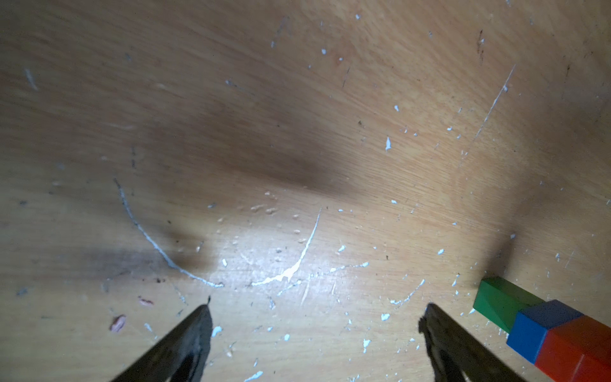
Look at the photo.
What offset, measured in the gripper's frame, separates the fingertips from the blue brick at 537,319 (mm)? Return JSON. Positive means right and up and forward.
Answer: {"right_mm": 182, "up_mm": -74, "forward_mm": 48}
